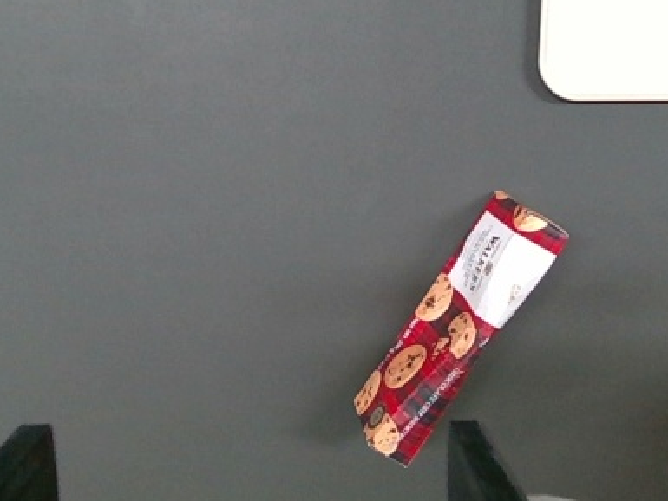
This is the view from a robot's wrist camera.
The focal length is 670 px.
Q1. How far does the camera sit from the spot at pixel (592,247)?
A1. 0.622 m.

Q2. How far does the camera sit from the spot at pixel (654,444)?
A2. 0.668 m.

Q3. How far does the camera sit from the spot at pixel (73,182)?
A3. 0.592 m.

